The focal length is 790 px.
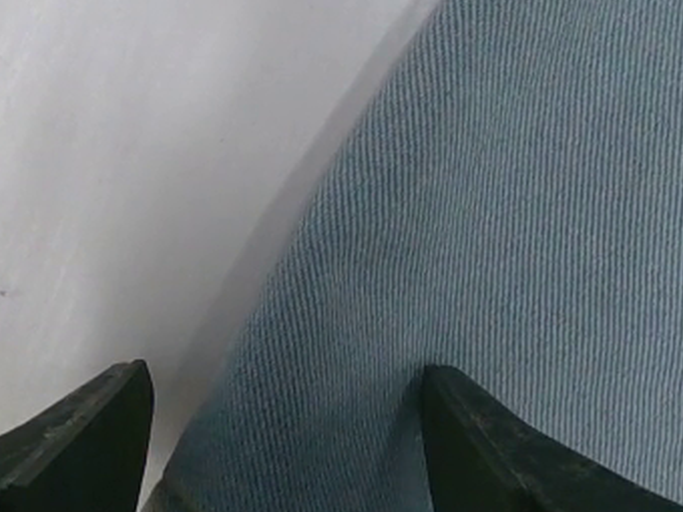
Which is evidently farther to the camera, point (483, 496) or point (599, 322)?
point (599, 322)

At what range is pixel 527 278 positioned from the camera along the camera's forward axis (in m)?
0.139

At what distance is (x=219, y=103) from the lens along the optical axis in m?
0.135

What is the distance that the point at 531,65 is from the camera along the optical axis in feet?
0.431

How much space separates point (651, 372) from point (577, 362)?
1.4 centimetres

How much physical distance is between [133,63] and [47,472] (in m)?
0.072

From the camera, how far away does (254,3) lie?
0.429 ft

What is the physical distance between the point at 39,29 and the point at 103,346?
0.187 ft

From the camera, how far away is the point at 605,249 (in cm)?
13.8

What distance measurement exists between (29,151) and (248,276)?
44 mm

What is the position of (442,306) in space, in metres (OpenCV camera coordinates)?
(0.018, 0.009, 0.140)

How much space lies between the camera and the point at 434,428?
0.424 feet

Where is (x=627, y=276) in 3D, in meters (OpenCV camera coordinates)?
(0.050, 0.004, 0.139)

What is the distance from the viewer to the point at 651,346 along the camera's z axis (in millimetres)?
142

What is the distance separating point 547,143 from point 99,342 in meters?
0.088

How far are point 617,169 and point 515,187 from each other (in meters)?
0.017

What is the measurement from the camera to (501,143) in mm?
134

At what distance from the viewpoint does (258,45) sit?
13.2cm

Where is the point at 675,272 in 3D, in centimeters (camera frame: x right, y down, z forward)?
(5.8, 0.3, 13.9)

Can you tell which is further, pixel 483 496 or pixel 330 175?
pixel 330 175

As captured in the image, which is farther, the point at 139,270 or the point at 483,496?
the point at 139,270
